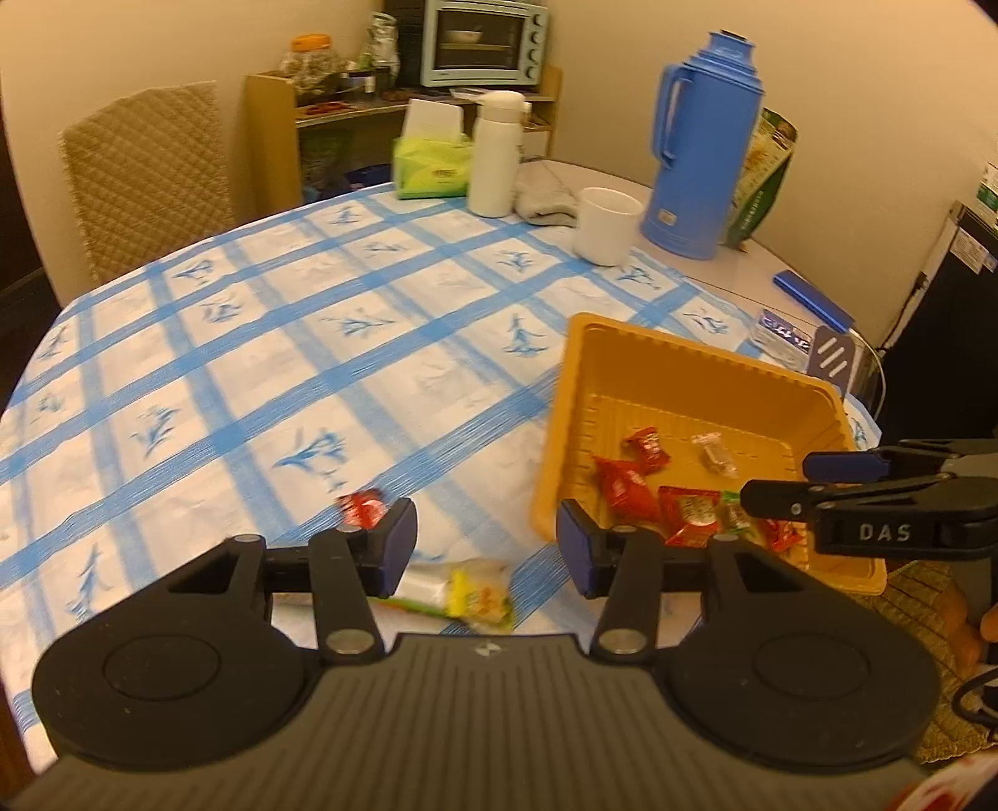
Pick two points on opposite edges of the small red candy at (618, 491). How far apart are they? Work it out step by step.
True span: about 3.1 cm
Edges: (605, 498), (644, 479)
Apparent span = sqrt((644 - 605)^2 + (498 - 479)^2) = 43 px
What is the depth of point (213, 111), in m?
0.850
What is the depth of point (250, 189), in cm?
120.7
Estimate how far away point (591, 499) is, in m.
0.333
